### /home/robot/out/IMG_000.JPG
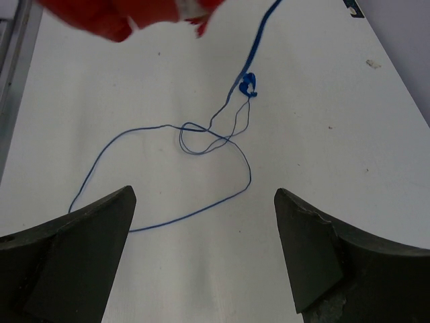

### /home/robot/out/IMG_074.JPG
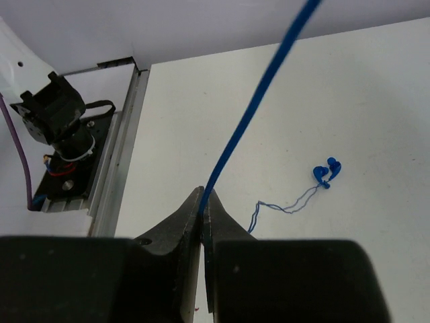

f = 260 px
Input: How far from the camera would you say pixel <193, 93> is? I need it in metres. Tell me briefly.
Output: Approximately 0.557 meters.
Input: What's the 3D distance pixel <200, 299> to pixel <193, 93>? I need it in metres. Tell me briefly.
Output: Straight line: 0.511 meters.
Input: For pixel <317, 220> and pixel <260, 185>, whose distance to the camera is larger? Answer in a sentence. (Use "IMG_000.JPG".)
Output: Pixel <260, 185> is the more distant one.
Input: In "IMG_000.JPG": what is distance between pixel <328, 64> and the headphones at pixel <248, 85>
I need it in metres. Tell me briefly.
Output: Estimated: 0.196 meters.
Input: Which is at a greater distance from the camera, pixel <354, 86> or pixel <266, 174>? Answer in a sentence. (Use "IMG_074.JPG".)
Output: I'd go with pixel <354, 86>.
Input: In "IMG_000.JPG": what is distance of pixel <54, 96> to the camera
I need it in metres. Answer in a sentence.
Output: It's about 0.403 meters away.
